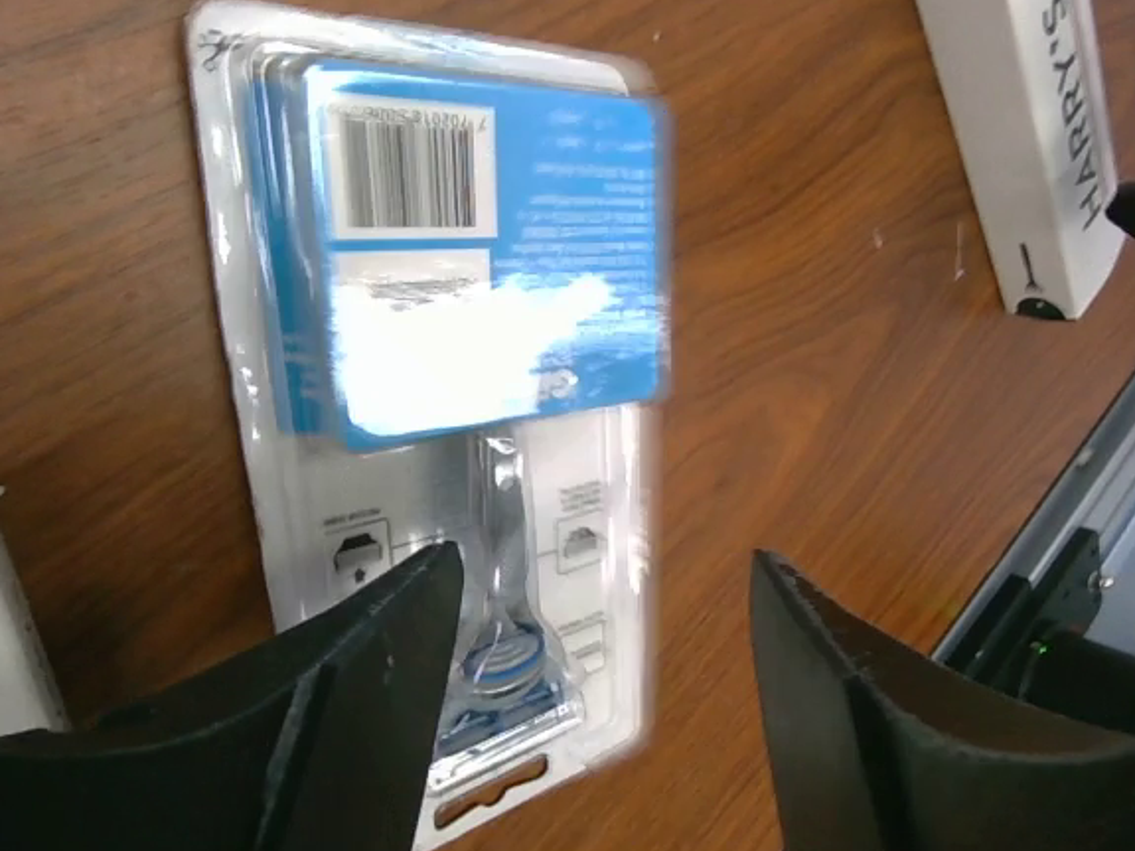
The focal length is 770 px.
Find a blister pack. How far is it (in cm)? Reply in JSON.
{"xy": [437, 218], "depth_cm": 14.9}
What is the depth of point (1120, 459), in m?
0.51
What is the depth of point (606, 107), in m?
0.17
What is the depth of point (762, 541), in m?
0.27
